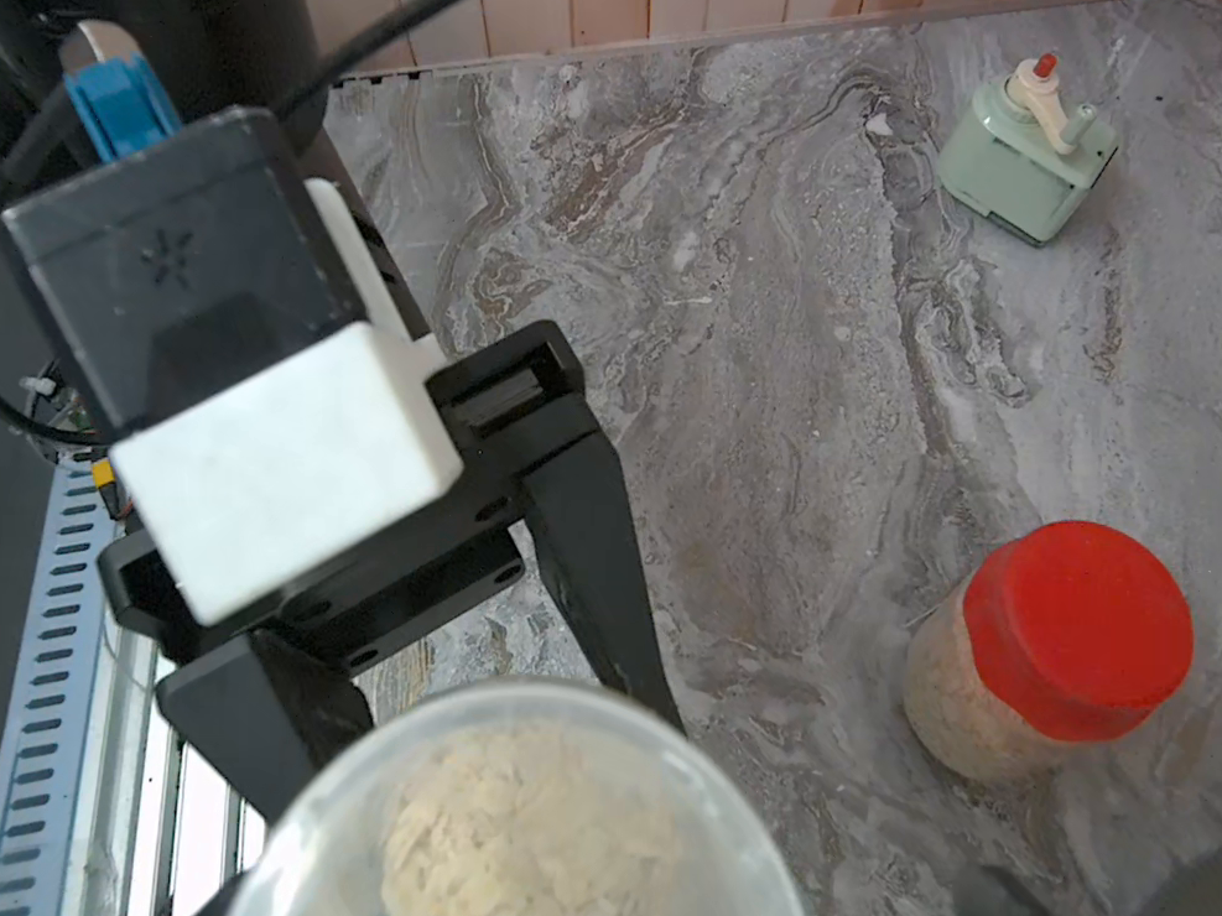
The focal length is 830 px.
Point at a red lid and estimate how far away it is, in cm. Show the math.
Pixel: (1075, 608)
Edge pixels: (1004, 701), (1152, 553)
Size in pixels = √((1152 - 1004)² + (701 - 553)²) = 209 px
Real size ≈ 7.2 cm
Distance from the camera = focal length · real size / size in pixels = 830 · 7.2 / 209 = 28.6 cm
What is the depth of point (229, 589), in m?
0.09
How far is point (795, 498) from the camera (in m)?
0.46
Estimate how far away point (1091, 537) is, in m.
0.30
